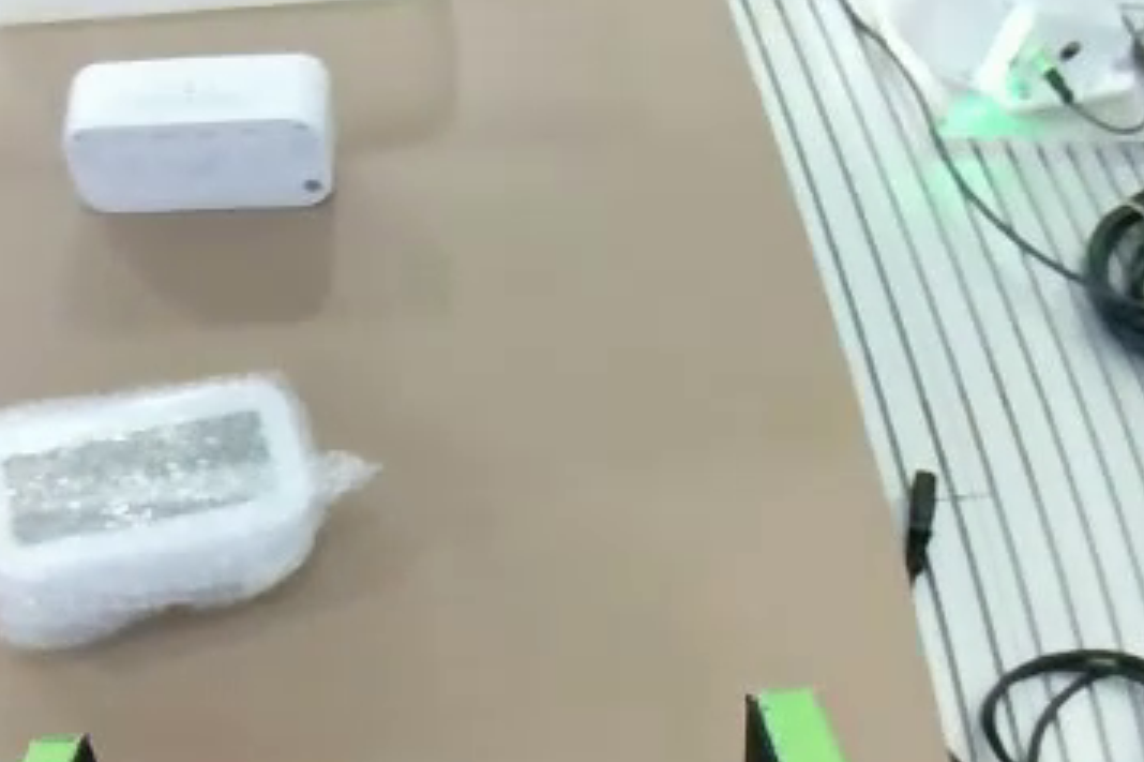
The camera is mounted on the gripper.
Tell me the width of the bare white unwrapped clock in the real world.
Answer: Something like 8.0 centimeters.
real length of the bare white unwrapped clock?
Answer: Probably 13.4 centimeters.
